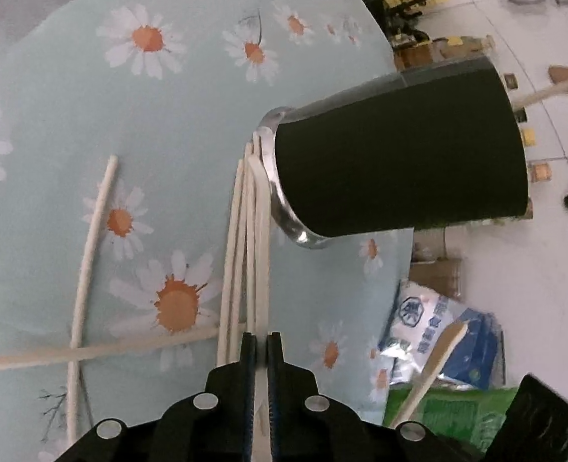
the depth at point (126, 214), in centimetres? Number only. 13.4
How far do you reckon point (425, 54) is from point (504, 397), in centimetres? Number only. 66.3
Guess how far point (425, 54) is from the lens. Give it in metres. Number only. 0.558
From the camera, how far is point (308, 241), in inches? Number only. 9.3
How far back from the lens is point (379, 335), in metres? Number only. 0.333
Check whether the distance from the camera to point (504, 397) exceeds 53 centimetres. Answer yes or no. no
